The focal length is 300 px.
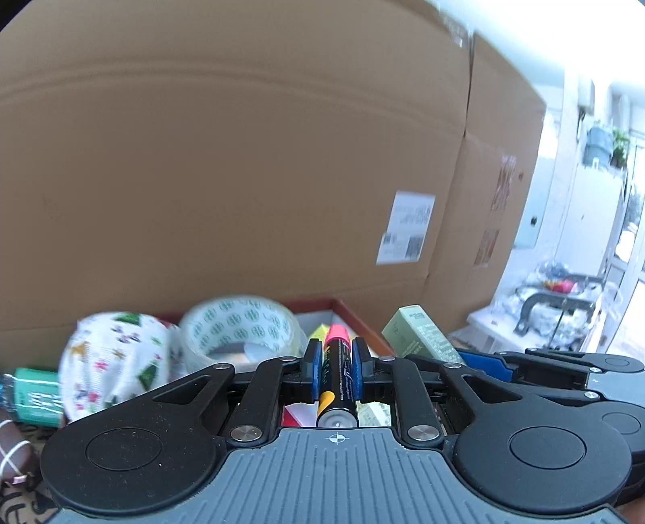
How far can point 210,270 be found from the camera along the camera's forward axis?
26.3cm

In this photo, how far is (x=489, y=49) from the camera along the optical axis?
317mm

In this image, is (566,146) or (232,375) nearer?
(232,375)

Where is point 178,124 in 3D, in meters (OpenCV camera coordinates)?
(-0.122, -0.117, 0.192)

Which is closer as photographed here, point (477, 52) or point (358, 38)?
point (358, 38)

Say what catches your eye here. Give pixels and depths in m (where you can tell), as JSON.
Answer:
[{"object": "black marker", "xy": [338, 383], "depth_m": 0.103}, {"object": "white floral pouch", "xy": [115, 363], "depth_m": 0.138}, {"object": "red box", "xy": [363, 330]}, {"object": "clear tape roll", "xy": [241, 329]}]

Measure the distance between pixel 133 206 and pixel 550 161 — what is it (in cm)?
94.9

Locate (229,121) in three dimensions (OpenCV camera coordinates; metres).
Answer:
(-0.086, -0.124, 0.212)

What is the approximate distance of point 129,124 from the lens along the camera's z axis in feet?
0.556

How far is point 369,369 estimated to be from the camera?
10.9 centimetres

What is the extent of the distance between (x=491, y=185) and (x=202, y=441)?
52.3 cm

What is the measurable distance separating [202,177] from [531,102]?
0.594m

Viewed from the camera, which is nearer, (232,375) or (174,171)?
(232,375)

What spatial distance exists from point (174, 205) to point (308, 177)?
125mm

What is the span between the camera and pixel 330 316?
0.351 meters

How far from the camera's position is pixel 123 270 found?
216 mm

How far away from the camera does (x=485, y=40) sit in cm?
30.5

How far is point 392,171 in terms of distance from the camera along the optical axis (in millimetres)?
320
